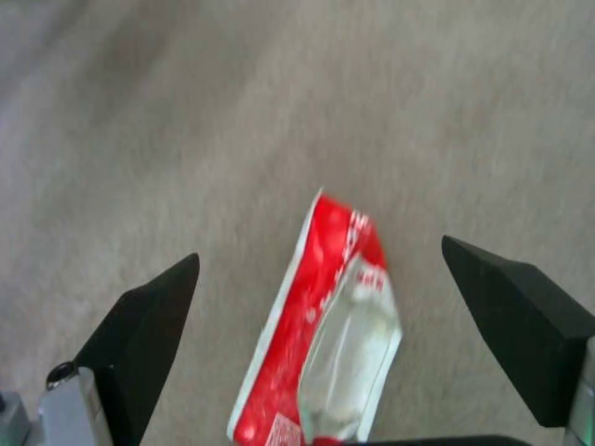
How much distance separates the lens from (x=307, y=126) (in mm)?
300

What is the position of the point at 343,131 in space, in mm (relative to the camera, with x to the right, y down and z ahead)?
(44, -63, 291)

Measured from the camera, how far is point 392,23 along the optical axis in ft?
1.052

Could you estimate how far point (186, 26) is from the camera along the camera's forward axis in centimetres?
37.9

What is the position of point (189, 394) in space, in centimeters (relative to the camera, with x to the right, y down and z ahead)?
(-8.5, 10.4, 24.1)

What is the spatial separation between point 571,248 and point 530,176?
1.93 inches

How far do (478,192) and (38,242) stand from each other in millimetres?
425

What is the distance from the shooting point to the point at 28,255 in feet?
1.025

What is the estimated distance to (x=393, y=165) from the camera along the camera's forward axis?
27.1 cm

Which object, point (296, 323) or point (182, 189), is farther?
point (182, 189)

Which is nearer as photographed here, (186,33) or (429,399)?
(429,399)

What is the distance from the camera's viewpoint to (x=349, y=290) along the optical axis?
224mm

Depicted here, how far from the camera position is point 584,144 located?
246 mm

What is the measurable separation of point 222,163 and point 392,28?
206mm

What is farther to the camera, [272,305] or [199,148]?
[199,148]

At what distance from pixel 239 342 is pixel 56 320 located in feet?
0.598

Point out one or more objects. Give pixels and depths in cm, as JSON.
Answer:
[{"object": "red-and-white wrapper", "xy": [317, 323], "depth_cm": 22.3}]

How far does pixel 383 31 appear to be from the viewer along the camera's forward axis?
320 millimetres
